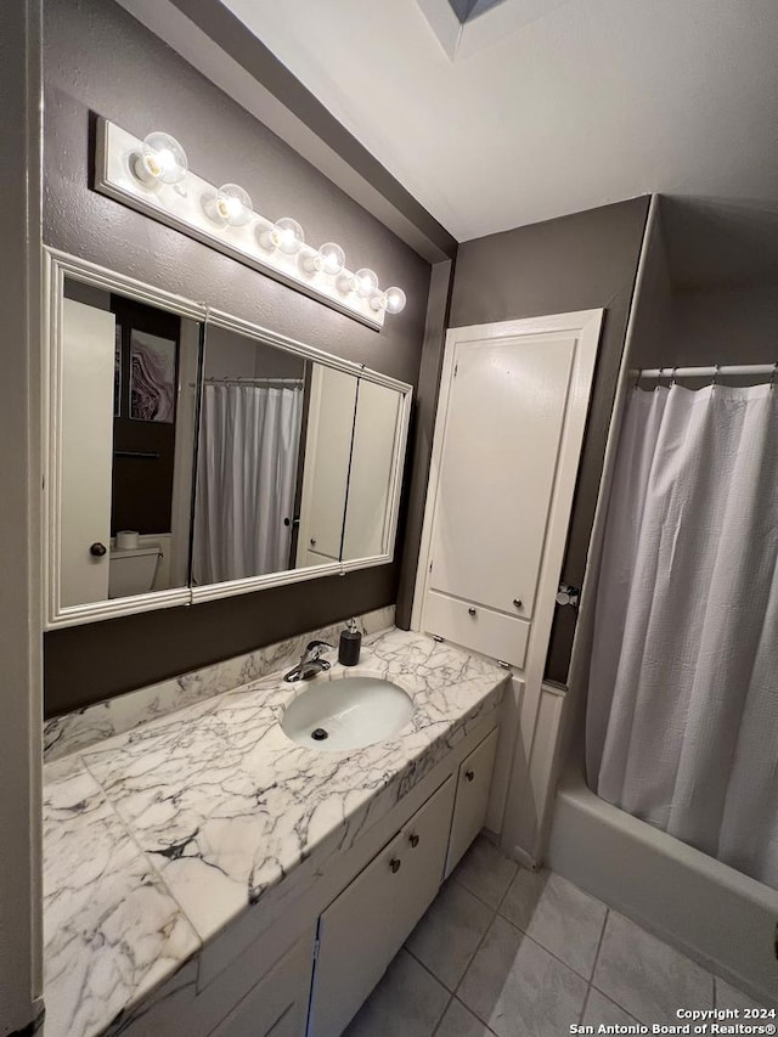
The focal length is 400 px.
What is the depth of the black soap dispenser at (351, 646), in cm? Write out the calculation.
Edge pixels: (352, 619), (347, 667)
Actual size ≈ 16.3 cm
Size in pixels = sqrt((352 - 347)^2 + (667 - 619)^2) = 48 px
Distance from the camera = focal length * actual size / size in pixels = 400 * 16.3 / 48 = 135.8 cm
